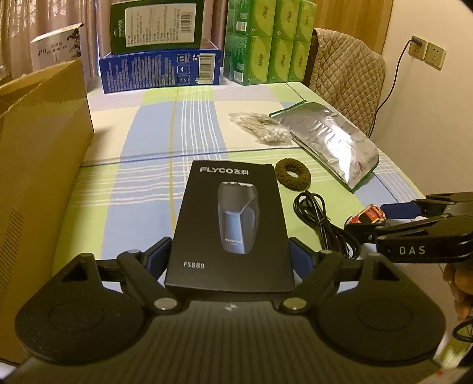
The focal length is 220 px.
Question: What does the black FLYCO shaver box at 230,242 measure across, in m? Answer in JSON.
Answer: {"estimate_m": 0.070}

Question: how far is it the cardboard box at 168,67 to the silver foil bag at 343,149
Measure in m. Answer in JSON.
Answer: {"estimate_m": 0.397}

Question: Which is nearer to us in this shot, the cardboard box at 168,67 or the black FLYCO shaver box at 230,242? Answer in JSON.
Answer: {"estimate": "black FLYCO shaver box"}

